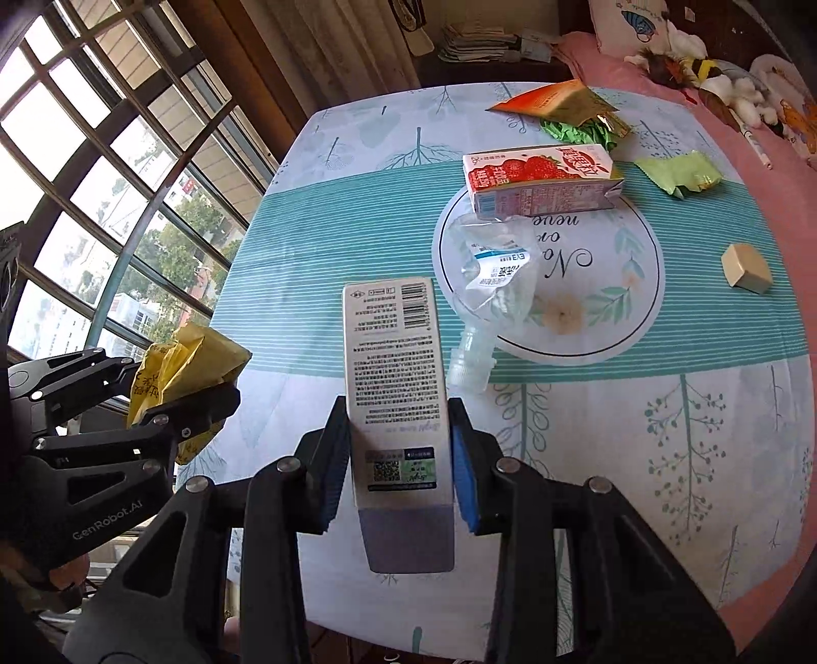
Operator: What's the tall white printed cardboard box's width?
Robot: approx. 3.4 cm
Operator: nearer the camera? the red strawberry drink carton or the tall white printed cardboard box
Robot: the tall white printed cardboard box
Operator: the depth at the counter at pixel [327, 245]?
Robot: approx. 28.9 cm
